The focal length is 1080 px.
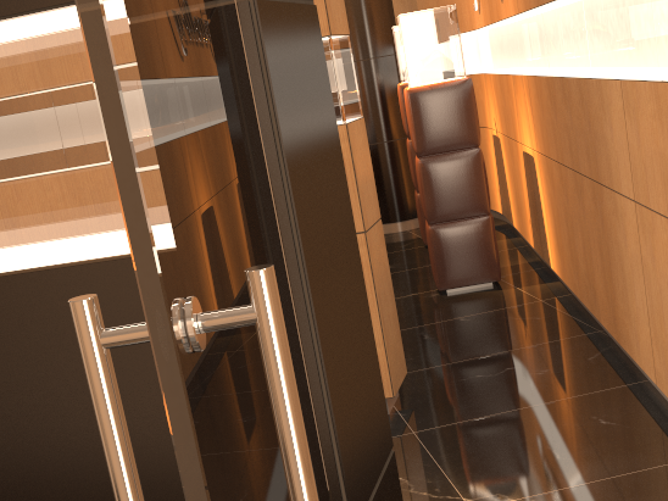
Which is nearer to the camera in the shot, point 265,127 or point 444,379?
point 265,127

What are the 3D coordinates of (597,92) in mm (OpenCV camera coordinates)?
(1221, -731, 5045)

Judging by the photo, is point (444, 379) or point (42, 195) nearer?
point (42, 195)

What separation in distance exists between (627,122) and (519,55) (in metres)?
3.10

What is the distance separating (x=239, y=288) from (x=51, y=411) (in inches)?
31.3

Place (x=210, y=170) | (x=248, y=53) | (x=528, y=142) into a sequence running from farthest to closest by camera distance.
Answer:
1. (x=528, y=142)
2. (x=248, y=53)
3. (x=210, y=170)

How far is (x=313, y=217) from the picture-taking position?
1798 mm

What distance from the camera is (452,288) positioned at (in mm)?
7827

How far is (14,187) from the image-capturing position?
5.87 ft

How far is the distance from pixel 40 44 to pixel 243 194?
1.87 ft

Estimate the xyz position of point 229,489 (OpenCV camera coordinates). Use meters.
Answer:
(-0.09, 0.21, 0.94)

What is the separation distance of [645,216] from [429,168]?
10.8 ft

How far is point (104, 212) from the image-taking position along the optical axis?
176 centimetres

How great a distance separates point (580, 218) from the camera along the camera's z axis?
6.06 meters

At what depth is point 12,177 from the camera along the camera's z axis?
1.79 meters

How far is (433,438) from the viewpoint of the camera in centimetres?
490

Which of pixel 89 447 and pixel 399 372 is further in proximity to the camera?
pixel 399 372

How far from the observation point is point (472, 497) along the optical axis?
415cm

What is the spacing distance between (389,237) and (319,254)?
9200 millimetres

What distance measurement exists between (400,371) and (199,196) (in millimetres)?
4512

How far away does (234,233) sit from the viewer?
1231 mm

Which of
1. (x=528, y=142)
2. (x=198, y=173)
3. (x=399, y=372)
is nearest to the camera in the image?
(x=198, y=173)

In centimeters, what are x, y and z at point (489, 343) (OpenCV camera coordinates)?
(91, 55, 634)
